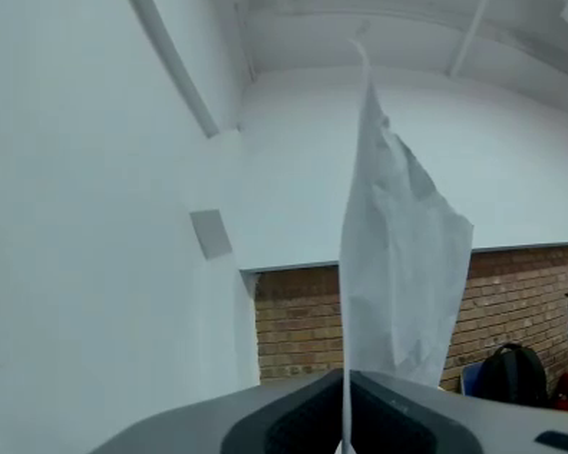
### Where in the image do you see a dark backpack, and how far from the camera (in meters)?
[507, 370], 0.426 meters

### Where in the image do you see a brick wall, and how far from the camera (in meters)?
[307, 321], 1.001 meters

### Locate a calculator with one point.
No calculator visible.

